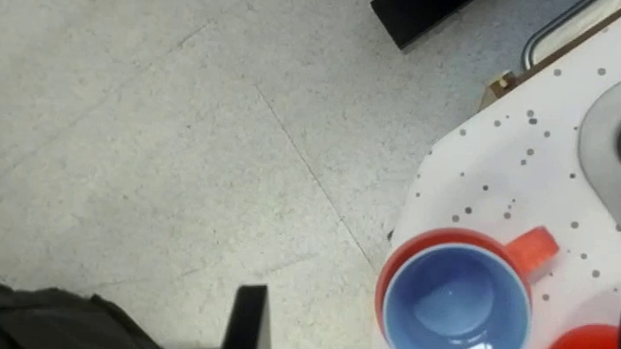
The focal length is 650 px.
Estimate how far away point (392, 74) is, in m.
0.823
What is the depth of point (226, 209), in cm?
86.7
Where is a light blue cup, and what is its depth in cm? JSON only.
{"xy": [454, 302], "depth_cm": 27.3}
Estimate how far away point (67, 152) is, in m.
0.904
